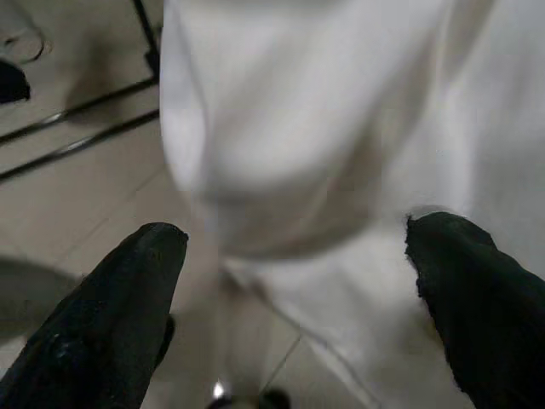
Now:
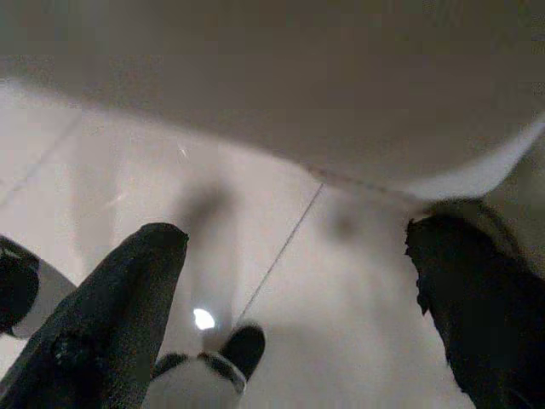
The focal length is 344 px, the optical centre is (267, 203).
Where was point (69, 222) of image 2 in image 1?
hidden
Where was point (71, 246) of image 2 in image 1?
hidden
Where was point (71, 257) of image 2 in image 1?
hidden
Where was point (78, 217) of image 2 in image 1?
hidden
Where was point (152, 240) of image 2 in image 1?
on the gripper
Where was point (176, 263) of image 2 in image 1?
on the gripper
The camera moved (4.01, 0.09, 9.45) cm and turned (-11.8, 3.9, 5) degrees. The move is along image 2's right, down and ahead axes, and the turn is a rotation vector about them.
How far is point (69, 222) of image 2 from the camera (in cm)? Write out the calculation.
Same point in image 1: hidden, so can't triangulate
Depth by eye ≈ 72.3 cm
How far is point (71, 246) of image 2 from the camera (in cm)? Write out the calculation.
Same point in image 1: hidden, so can't triangulate
Depth by eye ≈ 70.8 cm
